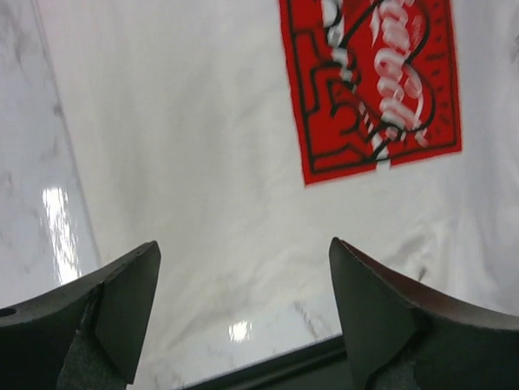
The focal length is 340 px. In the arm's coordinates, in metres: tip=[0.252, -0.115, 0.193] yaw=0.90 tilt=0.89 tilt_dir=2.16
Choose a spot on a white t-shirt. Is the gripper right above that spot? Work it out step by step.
White t-shirt: at (213, 158)
Where the gripper would land: (174, 217)
Offset right in the image ≈ 0.037 m
Offset up in the image ≈ 0.056 m
Image right, in the arm's axes = (cos(yaw), sin(yaw)) = (cos(0.90), sin(0.90)) = (0.622, 0.783)
Image up, in the arm's axes = (-sin(yaw), cos(yaw)) = (-0.783, 0.622)
Move = offset right × image right + offset up × image up = 0.037 × (0.622, 0.783) + 0.056 × (-0.783, 0.622) = (-0.021, 0.064) m
Target = tip + move = (0.252, -0.115) + (-0.021, 0.064) = (0.231, -0.051) m
Distance to move = √((-0.021)² + 0.064²) = 0.067 m
Lined up (within 0.02 m)? 0.067 ≥ 0.02, so no
